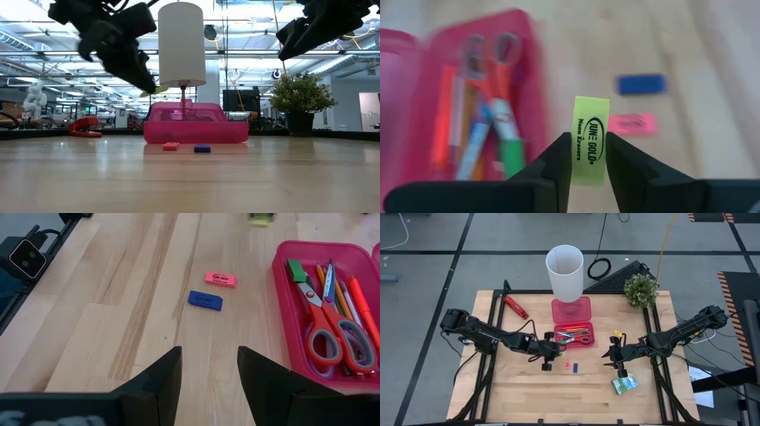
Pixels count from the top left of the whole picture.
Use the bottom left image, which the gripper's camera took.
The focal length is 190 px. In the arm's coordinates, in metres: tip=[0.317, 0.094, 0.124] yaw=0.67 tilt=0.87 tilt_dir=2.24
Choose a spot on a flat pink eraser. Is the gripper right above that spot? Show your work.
Flat pink eraser: at (221, 278)
Spot straight below the gripper: (200, 392)
Gap right in the image ≈ 0.035 m
Gap up in the image ≈ 0.167 m
Image right, in the arm's axes = (cos(yaw), sin(yaw)) = (cos(0.67), sin(0.67)) = (0.784, 0.621)
Image up, in the arm's axes = (-sin(yaw), cos(yaw)) = (-0.621, 0.784)
Move = gap right × image right + gap up × image up = 0.035 × (0.784, 0.621) + 0.167 × (-0.621, 0.784) = (-0.076, 0.153) m
Target = tip + move = (0.317, 0.094) + (-0.076, 0.153) = (0.241, 0.247) m
Distance to move = √((-0.076)² + 0.153²) = 0.171 m
Lined up (within 0.02 m)? 0.171 ≥ 0.02, so no
